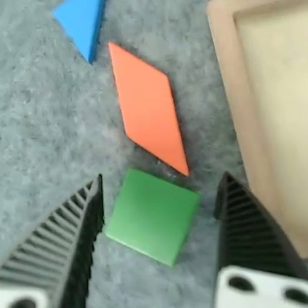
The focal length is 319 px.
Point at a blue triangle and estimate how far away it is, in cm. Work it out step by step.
Pixel: (83, 13)
Edge pixels: (53, 9), (101, 18)
Size in pixels = √((101 - 53)² + (18 - 9)²) = 49 px
True size ≈ 2.5 cm
Depth = focal length × true size / size in pixels = 319 × 2.5 / 49 = 16.3 cm
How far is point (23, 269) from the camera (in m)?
0.081
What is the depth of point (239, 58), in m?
0.146
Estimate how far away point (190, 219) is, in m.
0.144
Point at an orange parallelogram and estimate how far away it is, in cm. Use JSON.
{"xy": [148, 107], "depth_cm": 15.1}
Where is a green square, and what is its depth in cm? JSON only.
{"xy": [152, 215], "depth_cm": 14.6}
